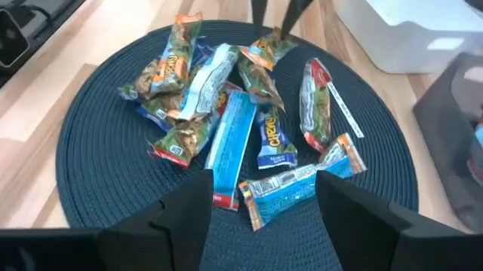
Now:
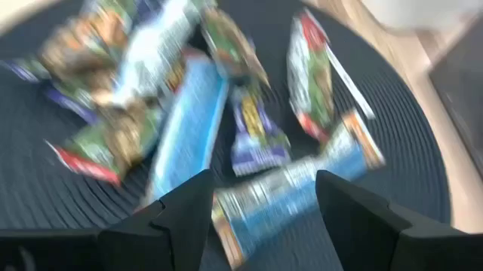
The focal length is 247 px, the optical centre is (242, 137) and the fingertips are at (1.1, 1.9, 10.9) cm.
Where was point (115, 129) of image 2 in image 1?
[183, 135]
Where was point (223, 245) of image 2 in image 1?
[250, 213]
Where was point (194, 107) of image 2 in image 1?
[232, 123]
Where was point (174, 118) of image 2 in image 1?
[219, 130]
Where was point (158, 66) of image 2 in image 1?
[210, 95]
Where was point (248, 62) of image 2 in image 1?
[272, 95]
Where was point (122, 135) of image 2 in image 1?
[187, 138]
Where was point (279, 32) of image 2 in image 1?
[295, 74]
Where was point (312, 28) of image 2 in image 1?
[320, 71]
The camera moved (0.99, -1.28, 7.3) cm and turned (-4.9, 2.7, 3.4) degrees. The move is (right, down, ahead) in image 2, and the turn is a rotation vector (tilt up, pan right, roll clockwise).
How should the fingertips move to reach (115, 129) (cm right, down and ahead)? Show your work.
Same point in image 1: (183, 135)
Lens distortion: small
With the camera's turn undone = (183, 135) rotated by (4.9, -2.7, -3.4) degrees = (170, 118)
Parallax in x = 170 - 115 = 55 px
Pixels from centre = 170 - 242 = -72 px
Depth = (focal length · move right - pixels from centre · move ahead) / parallax = (247 · 0.99 - (-72) · 7.3) / 55 = (244.53 - (-525.6)) / 55 = 770.13 / 55 = 14.0 cm
Right of the camera = (x - centre x) · depth / focal length = (115 - 242) · 14.0 / 247 = -7.2 cm
Down from the camera = (y - centre y) · depth / focal length = (129 - 137) · 14.0 / 247 = -0.5 cm
From the fingertips = (right, down, depth) - fingertips = (-7.2, -0.5, 14.0) - (1.1, 1.9, 10.9) = (-8.3, -2.4, 3.1) cm
Would the fingertips close on that exact spot? no
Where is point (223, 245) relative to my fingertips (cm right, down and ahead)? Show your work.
Same point in image 1: (250, 213)
Lens distortion: small
With the camera's turn undone = (250, 213) rotated by (4.9, -2.7, -3.4) degrees = (242, 190)
Parallax in y = 190 - 245 = -55 px
Pixels from centre = 190 - 137 = 53 px
Depth = (focal length · move down - pixels from centre · move ahead) / parallax = (247 · (-1.28) - 53 · 7.3) / (-55) = (-316.16 - 386.9) / (-55) = -703.06 / (-55) = 12.8 cm
Right of the camera = (x - centre x) · depth / focal length = (223 - 242) · 12.8 / 247 = -1.0 cm
Down from the camera = (y - centre y) · depth / focal length = (245 - 137) · 12.8 / 247 = 5.6 cm
From the fingertips = (right, down, depth) - fingertips = (-1.0, 5.6, 12.8) - (1.1, 1.9, 10.9) = (-2.1, 3.7, 1.9) cm
Would the fingertips close on that exact spot? no
